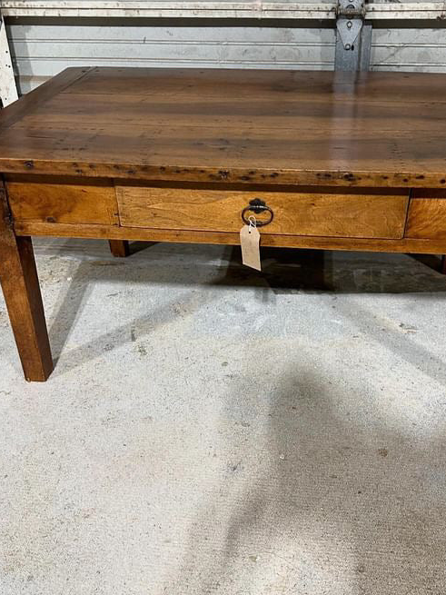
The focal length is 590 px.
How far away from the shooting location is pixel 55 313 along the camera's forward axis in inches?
85.5

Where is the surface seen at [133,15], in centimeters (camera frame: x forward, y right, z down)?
(237, -35, -112)

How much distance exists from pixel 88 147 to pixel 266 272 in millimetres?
1079

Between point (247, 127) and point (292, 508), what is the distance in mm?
975

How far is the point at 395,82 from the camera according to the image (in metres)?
1.93

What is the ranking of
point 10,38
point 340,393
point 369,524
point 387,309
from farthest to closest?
point 10,38, point 387,309, point 340,393, point 369,524

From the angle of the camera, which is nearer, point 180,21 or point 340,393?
point 340,393

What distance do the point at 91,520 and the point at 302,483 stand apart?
510 millimetres

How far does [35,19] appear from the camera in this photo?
2.49 m

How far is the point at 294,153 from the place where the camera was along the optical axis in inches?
55.1

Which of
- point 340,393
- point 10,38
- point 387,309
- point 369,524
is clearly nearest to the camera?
point 369,524

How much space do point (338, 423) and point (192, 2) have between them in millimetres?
1710

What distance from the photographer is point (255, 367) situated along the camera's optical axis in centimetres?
187

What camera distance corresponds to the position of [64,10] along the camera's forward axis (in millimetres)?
2413

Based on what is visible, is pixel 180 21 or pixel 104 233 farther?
pixel 180 21

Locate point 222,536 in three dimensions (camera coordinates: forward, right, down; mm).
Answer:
(1365, -1, 545)

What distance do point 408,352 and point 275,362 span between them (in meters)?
0.44

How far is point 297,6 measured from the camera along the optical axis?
7.33 feet

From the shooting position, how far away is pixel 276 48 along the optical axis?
2.37 m

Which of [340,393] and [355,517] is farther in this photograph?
[340,393]

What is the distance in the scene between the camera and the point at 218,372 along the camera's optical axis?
185cm

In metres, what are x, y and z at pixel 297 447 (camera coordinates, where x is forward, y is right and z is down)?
(1.58, 0.20, 0.40)

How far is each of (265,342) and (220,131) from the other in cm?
73
